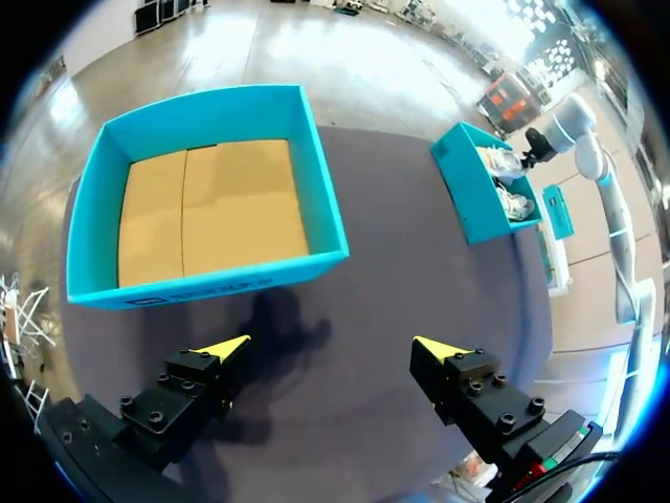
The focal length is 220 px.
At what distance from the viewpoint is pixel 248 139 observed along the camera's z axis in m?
0.373

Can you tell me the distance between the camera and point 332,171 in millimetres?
423

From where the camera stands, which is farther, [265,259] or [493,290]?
[493,290]

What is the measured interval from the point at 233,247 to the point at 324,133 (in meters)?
0.318

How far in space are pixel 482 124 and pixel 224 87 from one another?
4.158 meters

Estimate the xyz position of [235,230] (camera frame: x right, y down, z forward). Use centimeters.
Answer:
(-16.0, -4.3, 33.4)

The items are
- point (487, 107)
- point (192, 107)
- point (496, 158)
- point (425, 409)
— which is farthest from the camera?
point (487, 107)

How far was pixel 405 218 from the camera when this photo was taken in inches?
17.75

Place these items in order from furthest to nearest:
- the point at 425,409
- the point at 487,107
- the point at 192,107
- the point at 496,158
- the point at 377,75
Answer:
the point at 487,107 > the point at 377,75 > the point at 496,158 > the point at 425,409 > the point at 192,107

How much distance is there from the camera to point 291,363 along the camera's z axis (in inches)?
12.49

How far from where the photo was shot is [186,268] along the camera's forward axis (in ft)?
0.967

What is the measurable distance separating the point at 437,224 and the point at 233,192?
439 millimetres

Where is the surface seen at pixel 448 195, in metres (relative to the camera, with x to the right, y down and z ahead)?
(0.310, -0.165, 0.522)

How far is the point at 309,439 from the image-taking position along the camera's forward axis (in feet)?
0.943

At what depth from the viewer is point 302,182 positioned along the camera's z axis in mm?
339

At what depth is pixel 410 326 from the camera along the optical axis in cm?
39.5

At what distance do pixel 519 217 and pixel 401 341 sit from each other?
21.64 inches

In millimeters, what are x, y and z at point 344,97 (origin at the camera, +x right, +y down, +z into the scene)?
(108, -1457, 1655)

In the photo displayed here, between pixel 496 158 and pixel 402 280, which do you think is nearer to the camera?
pixel 402 280

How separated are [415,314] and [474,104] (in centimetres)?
474.5

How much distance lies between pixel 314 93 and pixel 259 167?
68.38 inches

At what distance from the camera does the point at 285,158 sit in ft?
1.282

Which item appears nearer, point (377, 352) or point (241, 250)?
point (241, 250)
